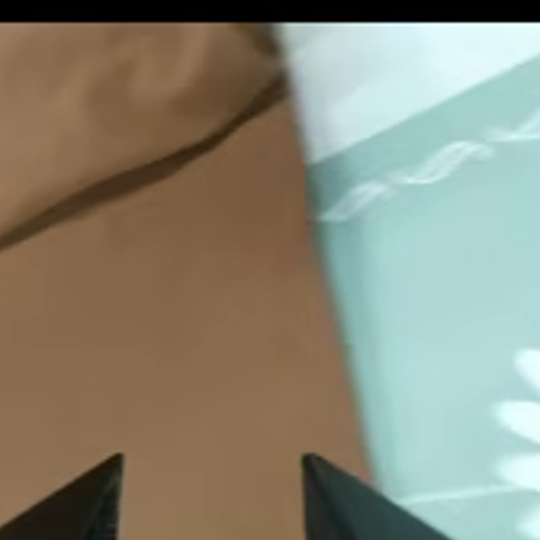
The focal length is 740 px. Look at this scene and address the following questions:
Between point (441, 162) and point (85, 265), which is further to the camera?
point (85, 265)

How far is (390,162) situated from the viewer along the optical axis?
0.274 meters

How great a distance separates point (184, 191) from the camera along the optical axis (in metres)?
0.324

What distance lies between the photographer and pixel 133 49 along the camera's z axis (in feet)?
1.066

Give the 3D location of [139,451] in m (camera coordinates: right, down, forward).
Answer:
(-0.065, 0.091, 0.360)

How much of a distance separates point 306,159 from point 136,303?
11.4 centimetres

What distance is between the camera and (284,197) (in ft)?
0.982

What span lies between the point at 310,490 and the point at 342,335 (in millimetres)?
119

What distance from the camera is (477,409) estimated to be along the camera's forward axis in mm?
273

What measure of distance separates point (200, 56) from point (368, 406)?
157mm

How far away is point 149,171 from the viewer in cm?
33.3

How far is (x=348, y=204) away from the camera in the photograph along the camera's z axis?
0.936 feet

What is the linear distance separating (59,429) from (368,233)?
0.207 m

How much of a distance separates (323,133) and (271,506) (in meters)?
0.163

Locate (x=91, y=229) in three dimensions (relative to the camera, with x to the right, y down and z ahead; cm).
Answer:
(-8.7, -2.0, 35.8)

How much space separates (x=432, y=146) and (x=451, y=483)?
0.126 m

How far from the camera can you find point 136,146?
1.089 ft

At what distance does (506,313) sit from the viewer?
26.2cm

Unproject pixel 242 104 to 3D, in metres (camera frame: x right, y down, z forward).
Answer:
(-0.011, -0.066, 0.302)
